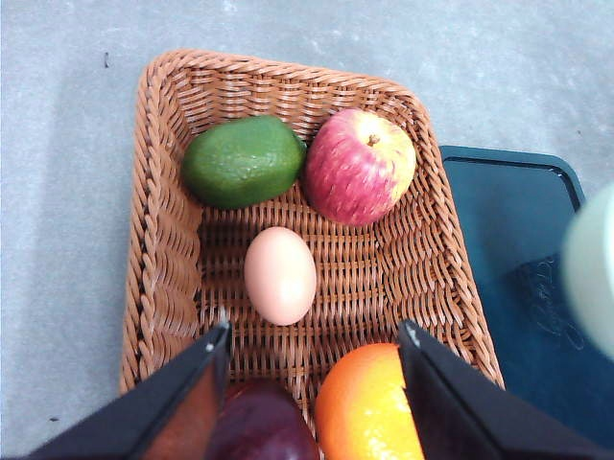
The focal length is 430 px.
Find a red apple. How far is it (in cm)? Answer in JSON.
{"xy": [361, 157], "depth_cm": 26.3}
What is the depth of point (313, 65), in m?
0.400
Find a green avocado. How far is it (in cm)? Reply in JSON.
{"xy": [242, 163], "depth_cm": 25.9}
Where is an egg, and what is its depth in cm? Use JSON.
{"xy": [280, 265], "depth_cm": 25.3}
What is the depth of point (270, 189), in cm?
27.8
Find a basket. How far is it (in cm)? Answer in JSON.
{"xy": [389, 270], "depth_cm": 31.3}
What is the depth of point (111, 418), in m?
0.078
